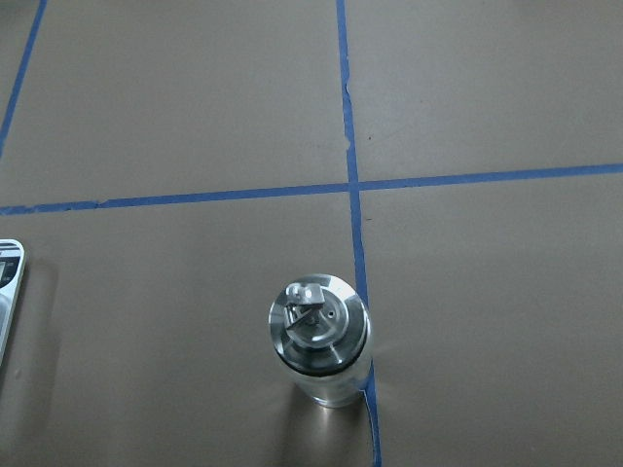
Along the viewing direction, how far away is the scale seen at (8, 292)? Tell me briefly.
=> The depth is 413 mm.
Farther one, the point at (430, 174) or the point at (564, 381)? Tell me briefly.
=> The point at (430, 174) lies farther out.
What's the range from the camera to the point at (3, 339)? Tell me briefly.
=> Depth: 399 mm.
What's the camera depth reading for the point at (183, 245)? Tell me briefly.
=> The depth is 441 mm.
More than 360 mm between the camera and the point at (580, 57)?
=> yep
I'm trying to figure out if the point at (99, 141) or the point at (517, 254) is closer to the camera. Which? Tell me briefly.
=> The point at (517, 254), it seems.
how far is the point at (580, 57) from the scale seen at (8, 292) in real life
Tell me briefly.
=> I'd say 638 mm.
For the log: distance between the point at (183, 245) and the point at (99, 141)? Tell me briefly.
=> I get 170 mm.
